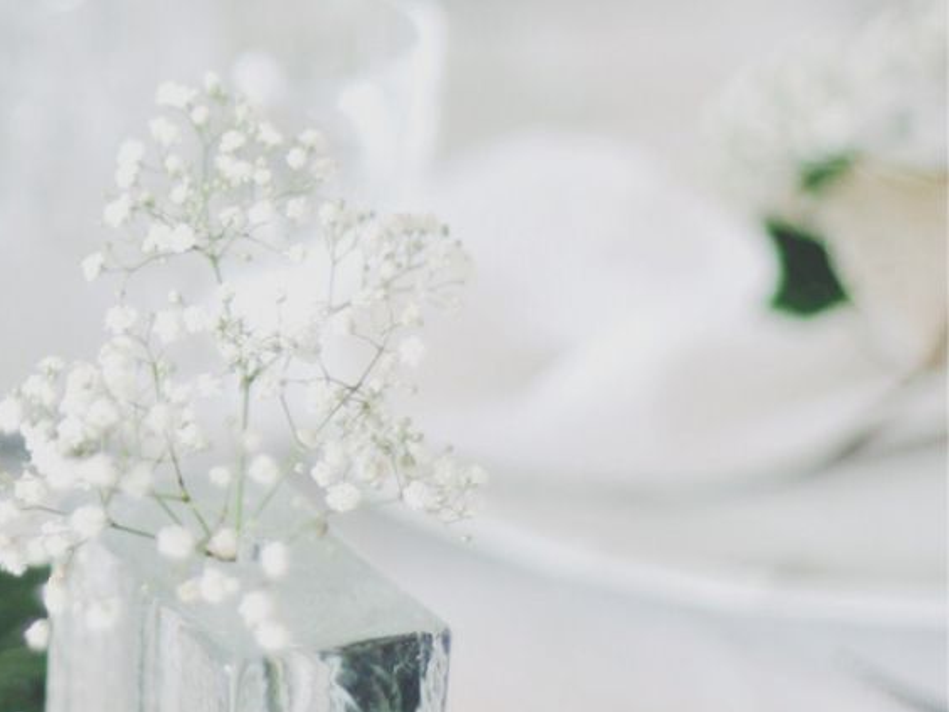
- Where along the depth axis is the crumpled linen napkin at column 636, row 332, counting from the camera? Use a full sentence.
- The z-distance from the camera to the crumpled linen napkin at column 636, row 332 is 0.910 metres.
